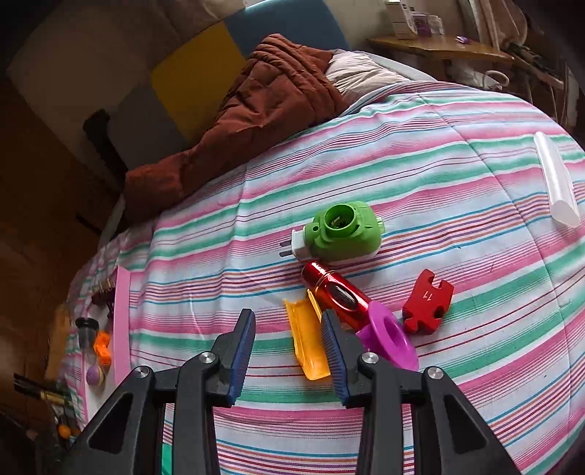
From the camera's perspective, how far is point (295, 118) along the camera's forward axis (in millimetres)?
319

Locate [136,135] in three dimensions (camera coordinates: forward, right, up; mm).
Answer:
(733, -678, 536)

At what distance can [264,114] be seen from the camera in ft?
1.078

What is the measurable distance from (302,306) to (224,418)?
128mm

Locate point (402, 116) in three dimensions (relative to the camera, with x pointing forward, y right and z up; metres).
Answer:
(0.258, 0.173, 0.209)

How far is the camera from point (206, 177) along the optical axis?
1.168 ft

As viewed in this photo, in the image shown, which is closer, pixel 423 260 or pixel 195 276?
pixel 423 260

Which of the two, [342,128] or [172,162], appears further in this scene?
[172,162]

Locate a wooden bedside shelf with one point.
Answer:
(438, 49)

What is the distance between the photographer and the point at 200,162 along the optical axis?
336 millimetres

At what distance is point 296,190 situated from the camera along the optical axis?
26.5cm

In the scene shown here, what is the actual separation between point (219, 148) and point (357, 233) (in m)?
0.277

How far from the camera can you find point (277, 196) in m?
0.274

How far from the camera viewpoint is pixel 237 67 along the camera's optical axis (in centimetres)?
57.8

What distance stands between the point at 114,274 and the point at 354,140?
0.468 metres

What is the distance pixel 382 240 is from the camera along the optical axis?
0.622ft

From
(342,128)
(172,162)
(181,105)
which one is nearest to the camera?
(342,128)

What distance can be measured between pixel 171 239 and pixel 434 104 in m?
0.490
